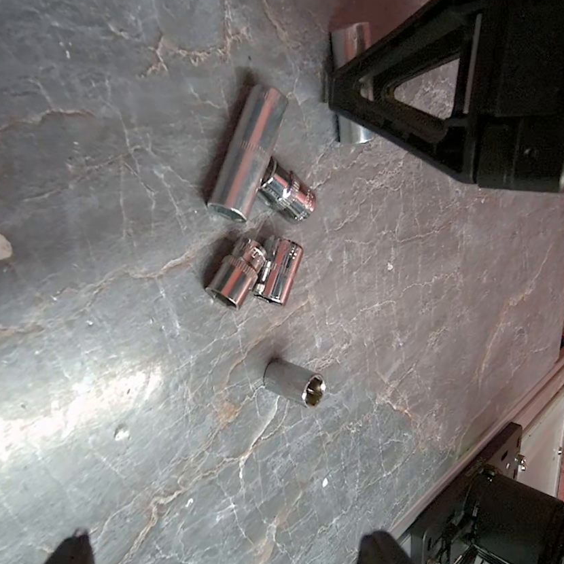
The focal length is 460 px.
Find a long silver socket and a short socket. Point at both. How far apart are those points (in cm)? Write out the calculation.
Long silver socket: pixel (247, 159), depth: about 17.4 cm
Short socket: pixel (238, 275), depth: about 18.0 cm
Offset across the image: about 4.1 cm
Depth offset = 18.0 - 17.4 = 0.6 cm
Straight-line distance = sqrt(offset across the image^2 + depth offset^2) = sqrt(4.1^2 + 0.6^2) = 4.1 cm
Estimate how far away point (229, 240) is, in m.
0.19
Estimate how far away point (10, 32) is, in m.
0.13
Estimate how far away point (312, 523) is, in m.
0.27
